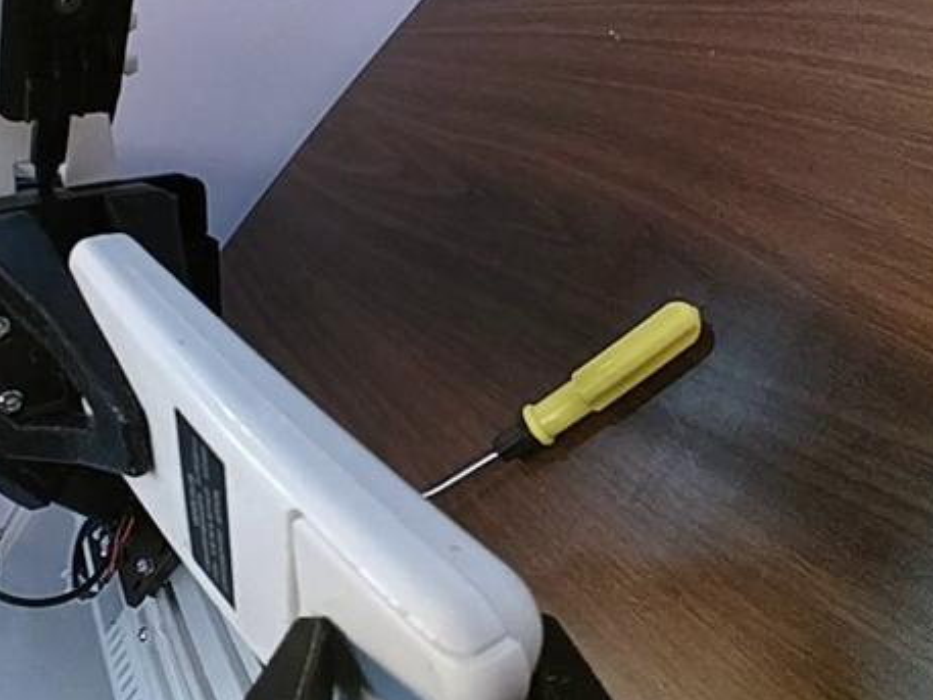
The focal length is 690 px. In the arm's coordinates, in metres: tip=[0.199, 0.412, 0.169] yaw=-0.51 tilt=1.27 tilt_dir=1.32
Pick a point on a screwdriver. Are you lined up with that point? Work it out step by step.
Screwdriver: pixel (674, 325)
Spot straight below the gripper: (425, 650)
Gap right in the image ≈ 0.016 m
Gap up in the image ≈ 0.140 m
Image right, in the arm's axes = (cos(yaw), sin(yaw)) = (cos(-0.51), sin(-0.51)) = (0.873, -0.488)
Image up, in the arm's axes = (-sin(yaw), cos(yaw)) = (0.488, 0.873)
Move = gap right · image right + gap up · image up = 0.016 · (0.873, -0.488) + 0.140 · (0.488, 0.873) = (0.082, 0.114) m
Goal = tip + move = (0.199, 0.412) + (0.082, 0.114) = (0.281, 0.526) m
Length of the move = √(0.082² + 0.114²) = 0.140 m
Lined up (within 0.02 m)? 0.140 ≥ 0.02, so no
